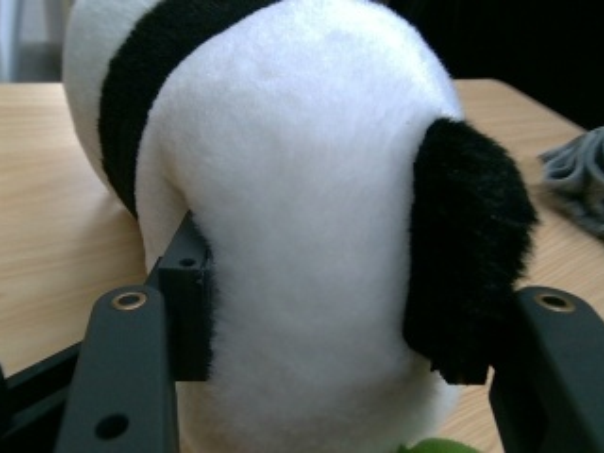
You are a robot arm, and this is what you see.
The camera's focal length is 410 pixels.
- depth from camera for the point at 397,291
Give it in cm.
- Around 7.9cm.
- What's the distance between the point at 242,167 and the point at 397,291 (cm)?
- ~3.8cm
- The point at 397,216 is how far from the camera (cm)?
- About 7.7cm.
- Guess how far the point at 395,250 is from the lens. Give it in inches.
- Estimated at 3.1in.
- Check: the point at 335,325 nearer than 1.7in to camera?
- no
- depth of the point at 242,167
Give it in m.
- Around 0.077m.
